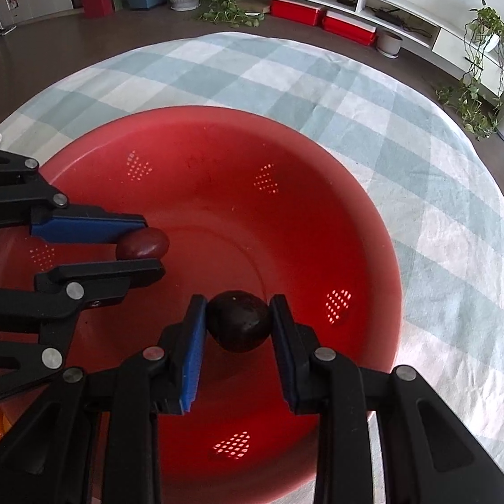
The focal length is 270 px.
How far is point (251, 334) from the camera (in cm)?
10.4
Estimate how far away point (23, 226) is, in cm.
11.3
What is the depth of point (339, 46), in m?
1.297
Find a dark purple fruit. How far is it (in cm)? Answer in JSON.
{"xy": [239, 319], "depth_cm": 10.5}
